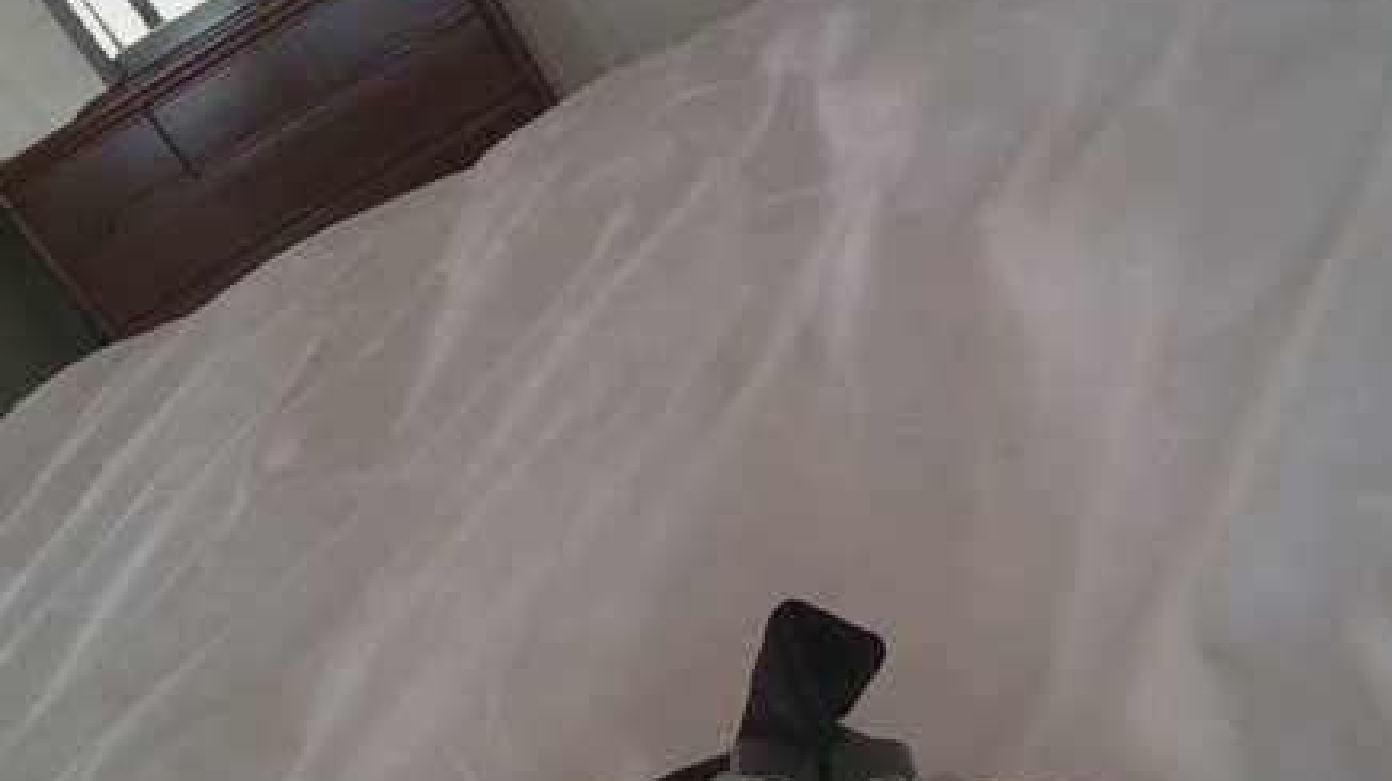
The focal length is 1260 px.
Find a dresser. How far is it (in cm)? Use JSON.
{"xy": [379, 72], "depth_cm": 263.7}
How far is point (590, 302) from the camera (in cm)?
67.0
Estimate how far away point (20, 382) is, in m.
2.73
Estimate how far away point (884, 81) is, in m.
0.72
